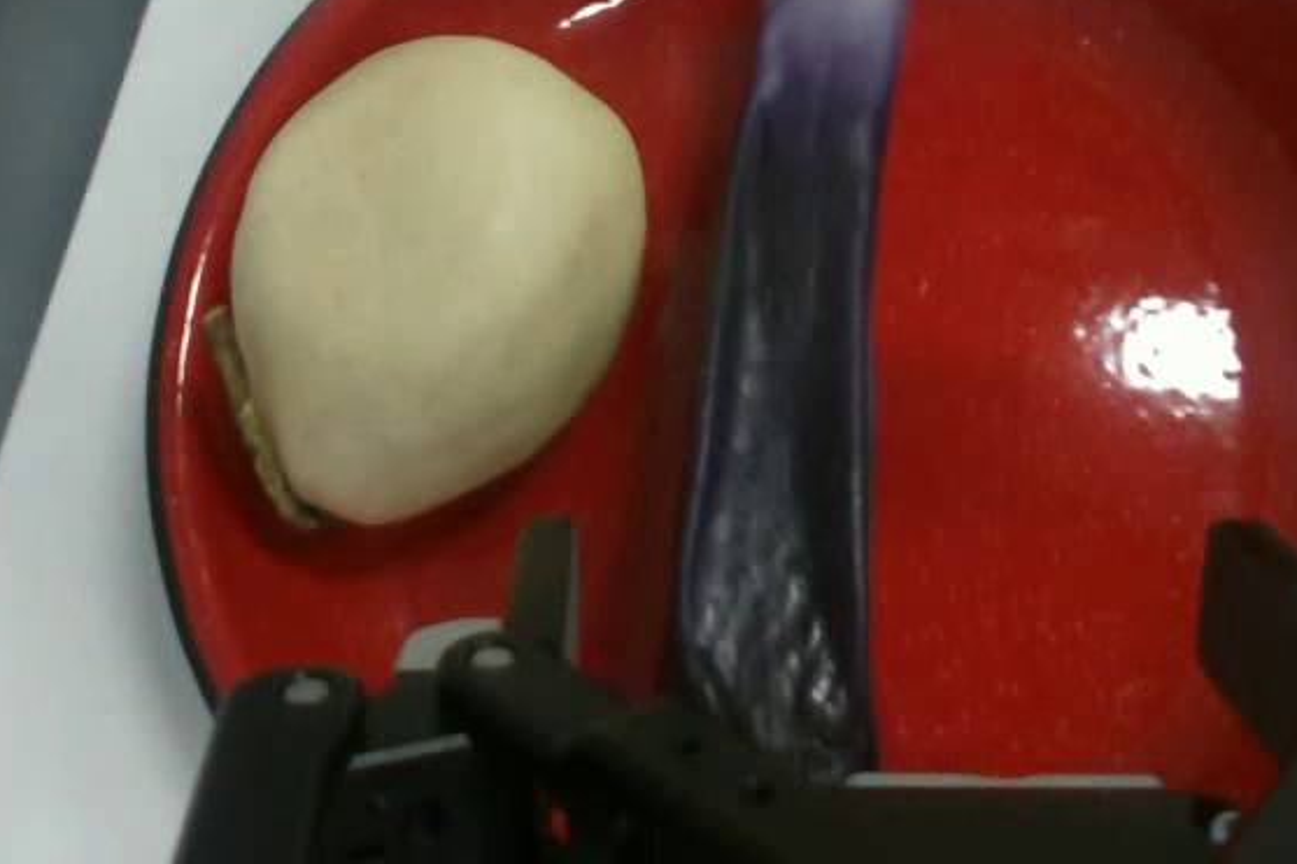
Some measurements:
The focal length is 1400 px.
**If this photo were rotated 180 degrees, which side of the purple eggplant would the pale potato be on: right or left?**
right

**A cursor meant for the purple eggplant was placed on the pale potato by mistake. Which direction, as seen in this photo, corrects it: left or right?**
right

